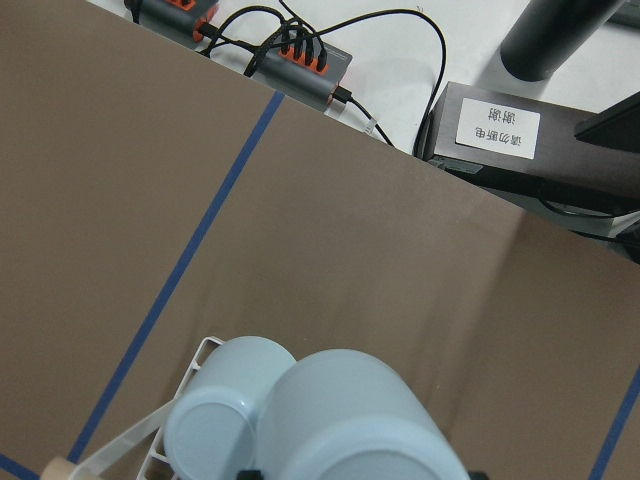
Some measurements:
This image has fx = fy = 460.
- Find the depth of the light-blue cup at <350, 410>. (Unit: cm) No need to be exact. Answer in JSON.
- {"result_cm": 16}
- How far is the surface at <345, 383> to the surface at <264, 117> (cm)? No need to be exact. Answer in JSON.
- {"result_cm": 32}
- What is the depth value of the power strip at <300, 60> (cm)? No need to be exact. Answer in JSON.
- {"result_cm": 52}
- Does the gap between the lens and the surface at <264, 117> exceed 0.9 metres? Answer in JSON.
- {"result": false}
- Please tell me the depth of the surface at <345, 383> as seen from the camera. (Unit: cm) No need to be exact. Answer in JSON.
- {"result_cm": 17}
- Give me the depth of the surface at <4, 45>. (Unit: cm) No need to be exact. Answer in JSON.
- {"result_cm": 44}
